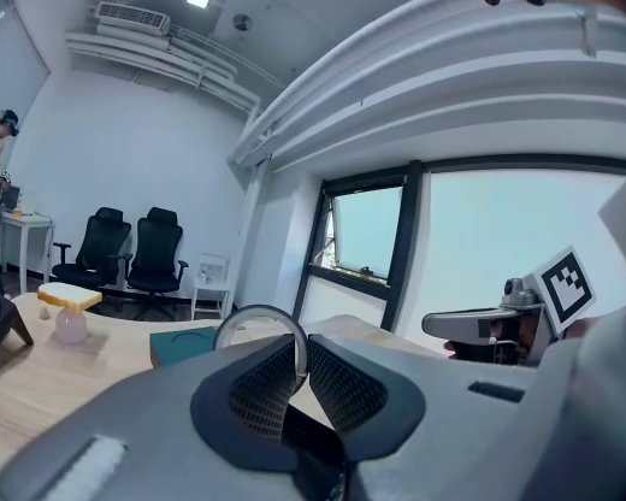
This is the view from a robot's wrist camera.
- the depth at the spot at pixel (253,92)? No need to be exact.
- Approximately 6 feet.
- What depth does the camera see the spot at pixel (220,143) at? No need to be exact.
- Approximately 7 feet.
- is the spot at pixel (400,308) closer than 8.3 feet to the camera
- Yep.
